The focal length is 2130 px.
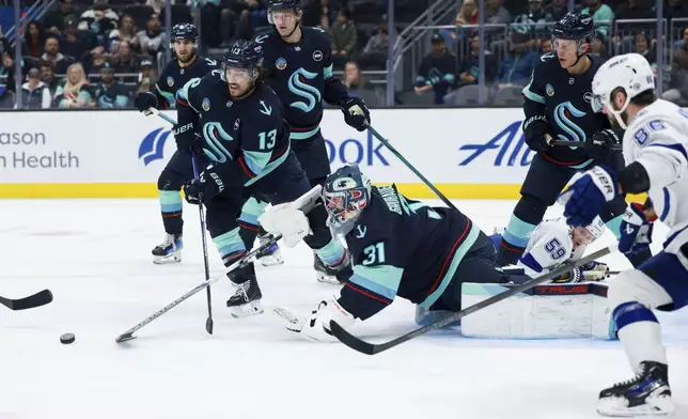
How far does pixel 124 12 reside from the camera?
64.7ft

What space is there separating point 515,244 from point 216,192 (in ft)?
6.44

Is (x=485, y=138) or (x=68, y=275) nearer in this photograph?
(x=68, y=275)

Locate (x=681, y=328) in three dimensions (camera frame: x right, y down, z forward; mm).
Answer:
(1289, 456, 8148)

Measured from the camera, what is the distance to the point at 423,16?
59.0ft

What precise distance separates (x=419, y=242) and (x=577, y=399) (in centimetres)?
151

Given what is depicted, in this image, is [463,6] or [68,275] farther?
[463,6]

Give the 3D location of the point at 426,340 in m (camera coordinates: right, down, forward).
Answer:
(0.30, 0.48, 7.80)

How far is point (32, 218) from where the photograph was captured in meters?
15.6

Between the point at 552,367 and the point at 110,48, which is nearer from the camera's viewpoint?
the point at 552,367

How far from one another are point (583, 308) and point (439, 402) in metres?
1.63

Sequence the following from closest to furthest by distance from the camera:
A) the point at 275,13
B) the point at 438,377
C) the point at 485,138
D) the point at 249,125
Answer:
the point at 438,377 → the point at 249,125 → the point at 275,13 → the point at 485,138

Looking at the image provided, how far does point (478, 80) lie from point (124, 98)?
3122mm

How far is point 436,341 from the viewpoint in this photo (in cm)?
777

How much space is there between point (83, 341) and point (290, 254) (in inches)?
179

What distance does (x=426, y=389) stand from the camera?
21.1 feet

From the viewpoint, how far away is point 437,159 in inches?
672

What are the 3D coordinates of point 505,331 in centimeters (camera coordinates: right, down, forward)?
(59, 45, 776)

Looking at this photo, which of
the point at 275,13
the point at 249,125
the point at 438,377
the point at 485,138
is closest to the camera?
the point at 438,377

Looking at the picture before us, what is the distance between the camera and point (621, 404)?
565cm

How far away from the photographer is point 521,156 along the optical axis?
659 inches

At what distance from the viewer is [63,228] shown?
1475 centimetres

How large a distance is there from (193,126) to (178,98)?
0.39m
